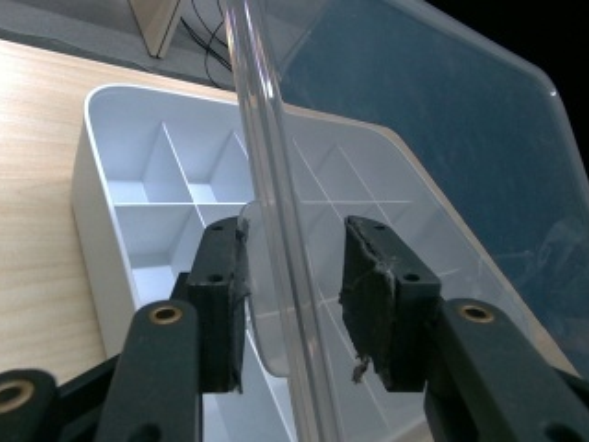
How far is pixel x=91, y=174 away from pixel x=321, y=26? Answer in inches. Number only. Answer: 5
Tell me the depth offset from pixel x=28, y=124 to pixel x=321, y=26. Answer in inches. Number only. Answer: -4
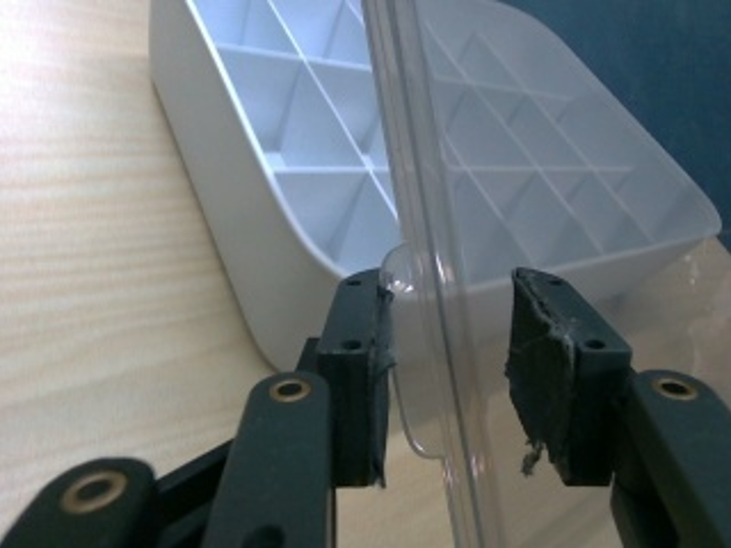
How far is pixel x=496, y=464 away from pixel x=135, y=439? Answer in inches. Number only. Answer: 5
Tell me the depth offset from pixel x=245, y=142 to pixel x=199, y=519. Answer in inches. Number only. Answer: -4
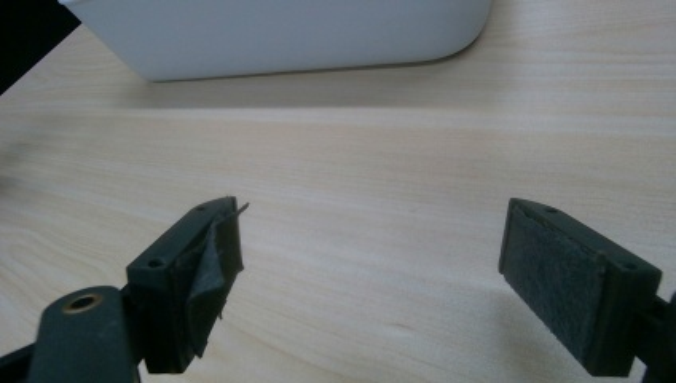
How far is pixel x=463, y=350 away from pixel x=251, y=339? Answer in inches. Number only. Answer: 3
